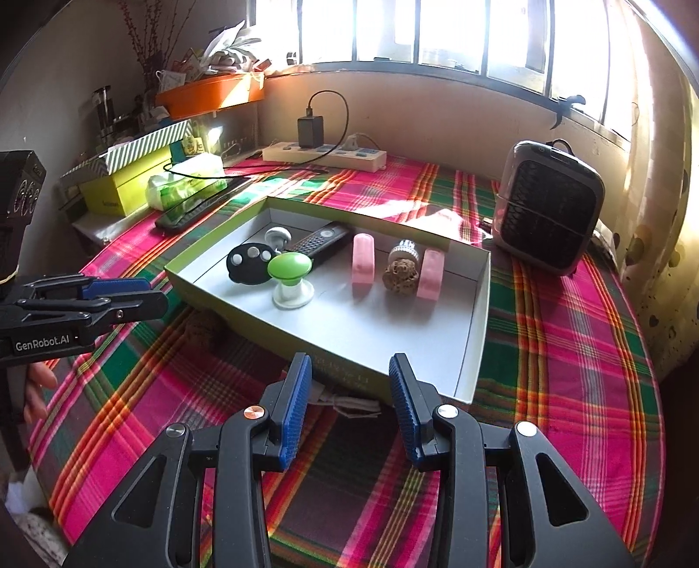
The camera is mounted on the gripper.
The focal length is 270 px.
<question>Which of the power strip at (x=352, y=158) and the green-capped knob at (x=289, y=267) is the camera farther from?</question>
<answer>power strip</answer>
<question>What's the camera depth reading for the plaid tablecloth at (x=568, y=350) in cm?</question>
<answer>17.3</answer>
<question>How far away does the white knob at (x=278, y=237) sit from the point where this was shot in cm?</question>
<answer>24.5</answer>
<question>Let me know how far beyond the black key fob at (x=250, y=263) the surface at (x=171, y=196) sits along the viewing direction. Use cm.</question>
<answer>12.4</answer>
